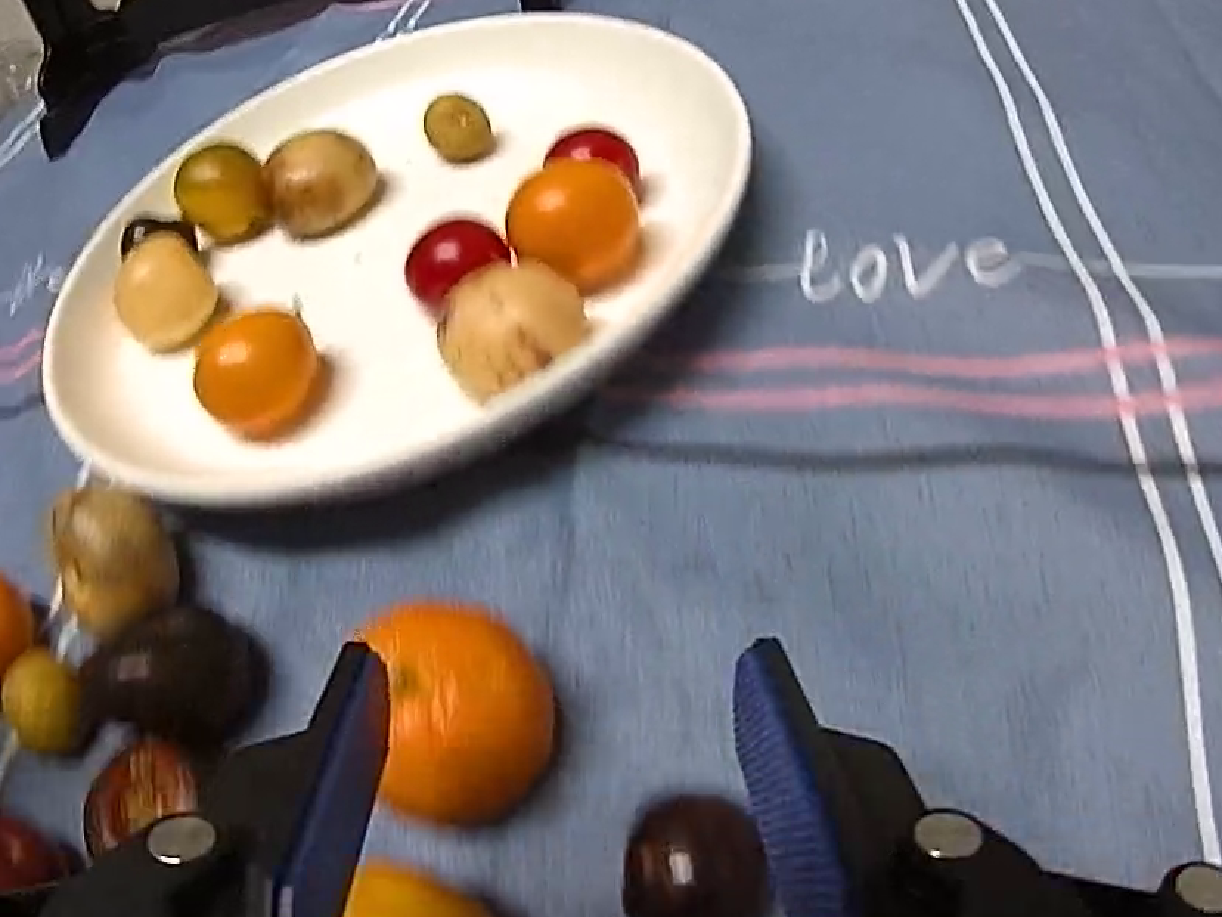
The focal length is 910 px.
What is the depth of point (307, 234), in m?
0.33
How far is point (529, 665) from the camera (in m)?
0.17
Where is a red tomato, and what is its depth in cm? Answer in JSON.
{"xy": [459, 247], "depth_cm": 26.0}
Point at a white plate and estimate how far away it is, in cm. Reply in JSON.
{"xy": [411, 400], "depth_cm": 26.2}
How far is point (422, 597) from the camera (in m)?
0.22
